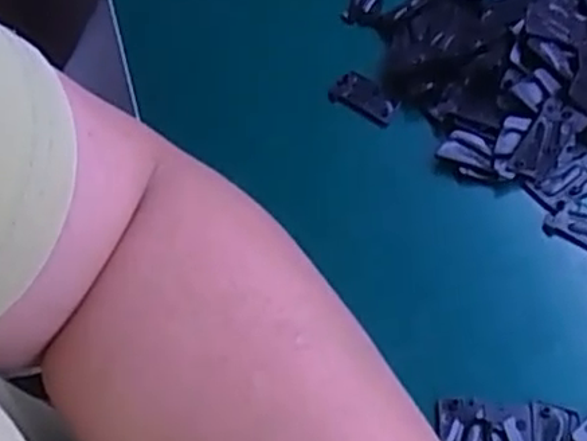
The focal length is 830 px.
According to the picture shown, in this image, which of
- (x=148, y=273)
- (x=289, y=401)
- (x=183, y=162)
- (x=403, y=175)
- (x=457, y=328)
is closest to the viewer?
(x=289, y=401)

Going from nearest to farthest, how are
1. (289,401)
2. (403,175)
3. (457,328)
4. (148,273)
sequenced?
(289,401) → (148,273) → (457,328) → (403,175)

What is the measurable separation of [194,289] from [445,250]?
0.13 metres

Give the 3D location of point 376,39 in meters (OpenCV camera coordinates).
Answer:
(0.041, -0.088, 0.398)

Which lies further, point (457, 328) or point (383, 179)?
point (383, 179)

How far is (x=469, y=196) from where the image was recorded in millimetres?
351

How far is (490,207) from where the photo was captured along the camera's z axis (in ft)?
1.14

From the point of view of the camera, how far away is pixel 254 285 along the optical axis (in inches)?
9.85

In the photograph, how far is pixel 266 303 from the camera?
0.25 meters

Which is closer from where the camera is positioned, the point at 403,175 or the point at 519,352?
the point at 519,352

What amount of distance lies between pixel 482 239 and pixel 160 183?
140mm

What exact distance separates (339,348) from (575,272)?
12.6cm

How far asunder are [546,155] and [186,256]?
170 mm

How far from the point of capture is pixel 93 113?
0.27 m

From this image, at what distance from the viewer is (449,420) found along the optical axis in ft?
0.97

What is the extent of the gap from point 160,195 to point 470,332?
130mm

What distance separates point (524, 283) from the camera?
1.064ft

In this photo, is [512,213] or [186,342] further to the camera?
[512,213]

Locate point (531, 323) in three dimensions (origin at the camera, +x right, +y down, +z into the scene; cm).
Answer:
(9.1, 3.9, 31.3)

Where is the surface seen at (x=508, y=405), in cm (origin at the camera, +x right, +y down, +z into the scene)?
(7.7, 6.6, 29.5)

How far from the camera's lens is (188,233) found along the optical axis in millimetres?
262

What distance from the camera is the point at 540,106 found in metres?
0.34

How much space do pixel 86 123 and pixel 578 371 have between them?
0.19 meters
